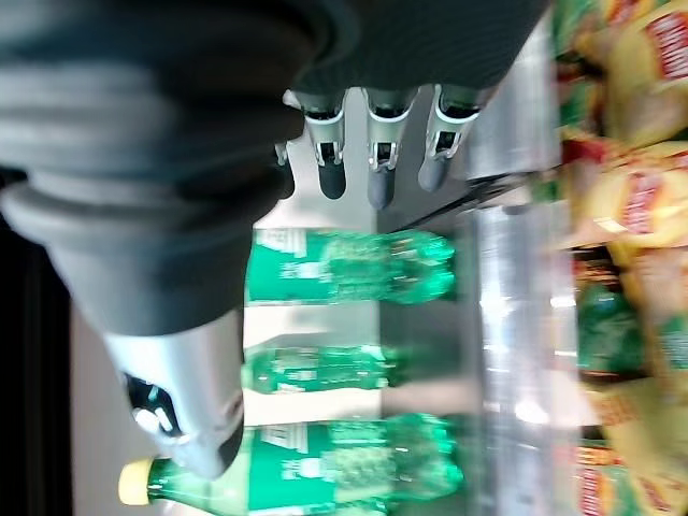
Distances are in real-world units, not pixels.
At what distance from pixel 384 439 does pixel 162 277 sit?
233mm

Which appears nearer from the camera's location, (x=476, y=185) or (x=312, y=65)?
(x=312, y=65)

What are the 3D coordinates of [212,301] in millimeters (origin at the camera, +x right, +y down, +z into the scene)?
(-21, 5, 63)

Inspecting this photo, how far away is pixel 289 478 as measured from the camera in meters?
0.219

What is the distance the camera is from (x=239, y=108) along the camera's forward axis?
4.9 cm

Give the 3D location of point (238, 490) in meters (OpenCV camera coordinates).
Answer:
(-0.056, 0.136, 0.213)

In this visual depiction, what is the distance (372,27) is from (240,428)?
0.093 meters

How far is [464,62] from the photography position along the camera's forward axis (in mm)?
75

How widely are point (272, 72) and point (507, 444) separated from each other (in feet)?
0.725

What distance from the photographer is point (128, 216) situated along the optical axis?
48mm

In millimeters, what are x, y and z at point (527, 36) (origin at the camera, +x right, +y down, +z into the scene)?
(43, -51, 73)

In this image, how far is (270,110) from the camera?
2.11 inches

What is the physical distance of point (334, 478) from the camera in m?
0.224

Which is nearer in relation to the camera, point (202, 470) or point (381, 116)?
point (202, 470)

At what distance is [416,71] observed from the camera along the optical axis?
0.248 feet

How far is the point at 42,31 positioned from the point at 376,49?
5.4cm

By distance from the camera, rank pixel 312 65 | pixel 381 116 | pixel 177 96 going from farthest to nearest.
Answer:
pixel 381 116, pixel 312 65, pixel 177 96

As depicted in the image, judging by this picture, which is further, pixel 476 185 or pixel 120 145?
pixel 476 185

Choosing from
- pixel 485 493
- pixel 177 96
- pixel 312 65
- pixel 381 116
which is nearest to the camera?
pixel 177 96

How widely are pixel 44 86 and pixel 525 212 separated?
0.651 ft

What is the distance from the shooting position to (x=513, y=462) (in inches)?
7.54

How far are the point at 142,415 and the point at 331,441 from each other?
7.57 inches

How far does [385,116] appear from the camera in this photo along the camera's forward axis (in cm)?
13.3
